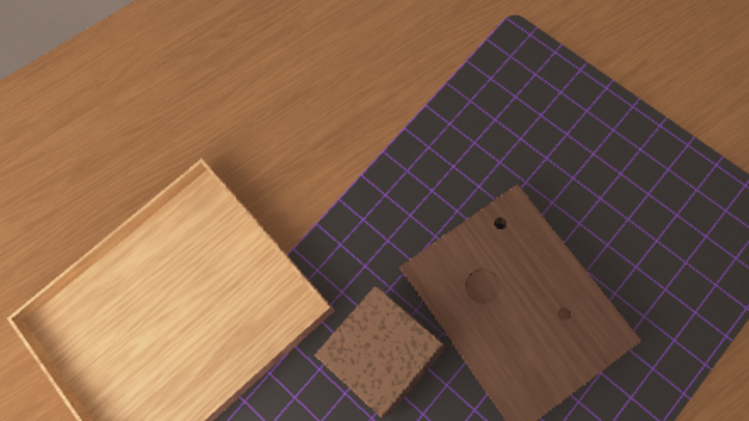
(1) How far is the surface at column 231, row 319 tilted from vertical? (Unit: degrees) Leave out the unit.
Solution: 90
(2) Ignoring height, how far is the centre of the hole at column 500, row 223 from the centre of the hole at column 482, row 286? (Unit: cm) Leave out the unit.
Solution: 5.2
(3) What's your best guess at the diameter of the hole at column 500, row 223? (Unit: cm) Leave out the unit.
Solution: 1.0
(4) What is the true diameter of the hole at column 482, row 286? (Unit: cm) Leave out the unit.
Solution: 2.7
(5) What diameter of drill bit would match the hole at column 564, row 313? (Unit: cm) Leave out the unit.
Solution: 1.0
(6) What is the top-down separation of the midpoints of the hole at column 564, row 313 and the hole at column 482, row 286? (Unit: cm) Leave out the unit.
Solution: 6.6
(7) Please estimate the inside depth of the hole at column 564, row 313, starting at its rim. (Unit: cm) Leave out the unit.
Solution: 0.5
